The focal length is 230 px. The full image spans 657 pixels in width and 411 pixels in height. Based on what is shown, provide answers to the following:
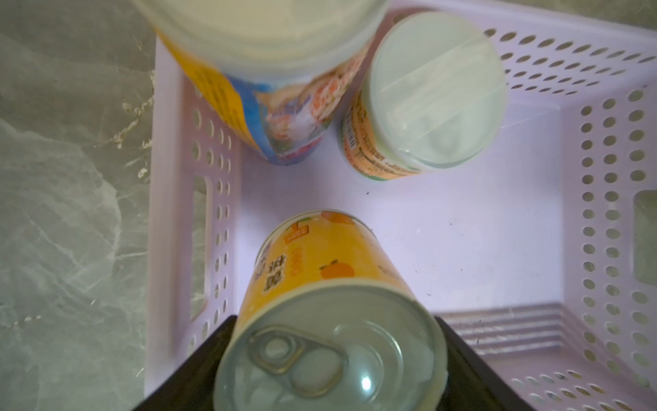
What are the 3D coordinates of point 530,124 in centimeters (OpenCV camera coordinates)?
(19.8, -6.9, 22.6)

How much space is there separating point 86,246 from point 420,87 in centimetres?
23.9

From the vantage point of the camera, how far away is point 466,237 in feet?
0.696

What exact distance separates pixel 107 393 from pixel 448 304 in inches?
10.73

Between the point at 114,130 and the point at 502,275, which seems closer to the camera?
the point at 114,130

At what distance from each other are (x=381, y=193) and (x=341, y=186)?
0.118ft

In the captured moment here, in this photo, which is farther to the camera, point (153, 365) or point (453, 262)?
point (453, 262)

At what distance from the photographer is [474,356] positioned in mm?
62

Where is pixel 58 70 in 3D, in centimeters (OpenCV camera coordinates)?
(-19.2, -8.5, 16.2)

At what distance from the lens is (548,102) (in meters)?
0.224

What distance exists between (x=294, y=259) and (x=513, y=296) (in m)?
0.249

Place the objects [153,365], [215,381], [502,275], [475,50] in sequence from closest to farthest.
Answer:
[215,381] → [153,365] → [475,50] → [502,275]

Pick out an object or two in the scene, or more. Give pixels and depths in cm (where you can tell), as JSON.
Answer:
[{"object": "taller blue-and-yellow can", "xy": [270, 89], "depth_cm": 6.2}, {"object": "orange-labelled can", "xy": [331, 291]}, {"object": "peach-labelled can", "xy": [427, 106], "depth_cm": 11.4}]

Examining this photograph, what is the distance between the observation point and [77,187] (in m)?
0.162

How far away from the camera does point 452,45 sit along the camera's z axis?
4.48 inches

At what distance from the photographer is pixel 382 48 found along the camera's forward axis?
109 millimetres

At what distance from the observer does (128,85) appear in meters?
0.169

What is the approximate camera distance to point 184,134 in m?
0.104
